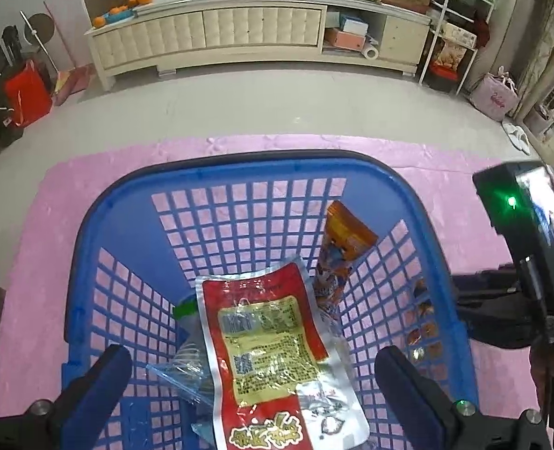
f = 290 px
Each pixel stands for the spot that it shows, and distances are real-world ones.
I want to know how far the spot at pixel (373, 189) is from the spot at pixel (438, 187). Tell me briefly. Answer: Just about 21.6 cm.
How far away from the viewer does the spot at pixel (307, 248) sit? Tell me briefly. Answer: Roughly 19.8 cm from the viewpoint.
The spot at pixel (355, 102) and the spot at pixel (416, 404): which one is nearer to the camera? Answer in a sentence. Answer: The spot at pixel (416, 404) is nearer the lens.
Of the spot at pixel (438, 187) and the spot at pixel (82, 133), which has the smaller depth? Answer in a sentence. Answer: The spot at pixel (438, 187) is in front.
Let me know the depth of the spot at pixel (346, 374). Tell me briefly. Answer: Maybe 15.1 cm.
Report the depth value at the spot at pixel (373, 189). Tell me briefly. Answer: 15.1 cm or so.
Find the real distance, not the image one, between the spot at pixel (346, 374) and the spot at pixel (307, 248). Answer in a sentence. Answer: I'd say 8.8 cm.
